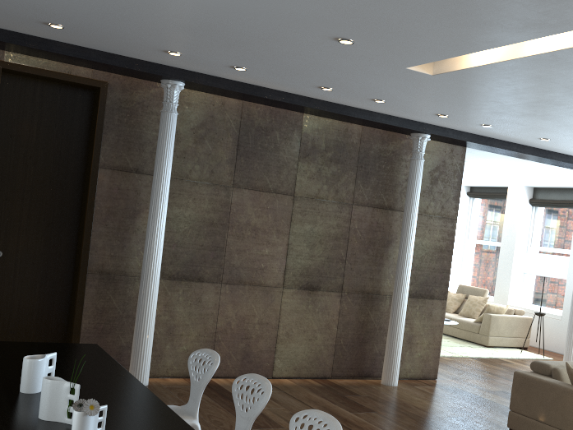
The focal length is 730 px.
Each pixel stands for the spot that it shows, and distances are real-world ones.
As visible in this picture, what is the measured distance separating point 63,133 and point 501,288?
9.78 metres

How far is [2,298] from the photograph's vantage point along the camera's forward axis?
684cm

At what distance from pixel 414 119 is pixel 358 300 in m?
2.14

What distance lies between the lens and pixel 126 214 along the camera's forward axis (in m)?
7.09

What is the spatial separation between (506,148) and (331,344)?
124 inches

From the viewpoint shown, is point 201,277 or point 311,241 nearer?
point 201,277

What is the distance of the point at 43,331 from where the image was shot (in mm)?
7015

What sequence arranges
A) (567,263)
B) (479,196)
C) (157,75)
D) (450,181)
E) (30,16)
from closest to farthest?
(30,16) → (157,75) → (450,181) → (567,263) → (479,196)

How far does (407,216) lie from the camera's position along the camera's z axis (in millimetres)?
8277

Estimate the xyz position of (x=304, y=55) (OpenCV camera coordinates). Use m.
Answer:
(0.14, -1.23, 5.69)

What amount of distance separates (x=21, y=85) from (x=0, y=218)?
1.24 metres

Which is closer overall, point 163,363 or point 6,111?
point 6,111

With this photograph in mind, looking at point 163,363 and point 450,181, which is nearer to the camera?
point 163,363

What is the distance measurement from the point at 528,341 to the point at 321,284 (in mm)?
6186

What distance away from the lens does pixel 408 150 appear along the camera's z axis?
857 centimetres

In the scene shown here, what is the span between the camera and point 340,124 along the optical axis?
8127mm

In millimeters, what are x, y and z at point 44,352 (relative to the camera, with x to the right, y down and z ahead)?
(-1473, 839, 4466)

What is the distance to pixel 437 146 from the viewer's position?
8.75 meters

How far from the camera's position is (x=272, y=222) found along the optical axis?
25.6ft

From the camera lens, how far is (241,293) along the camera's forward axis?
7668 millimetres

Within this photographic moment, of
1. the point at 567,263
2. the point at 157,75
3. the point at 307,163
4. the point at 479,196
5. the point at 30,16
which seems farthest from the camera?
the point at 479,196

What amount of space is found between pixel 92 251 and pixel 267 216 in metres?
1.85

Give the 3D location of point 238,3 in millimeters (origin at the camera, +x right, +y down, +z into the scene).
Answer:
(-291, -1297, 4564)
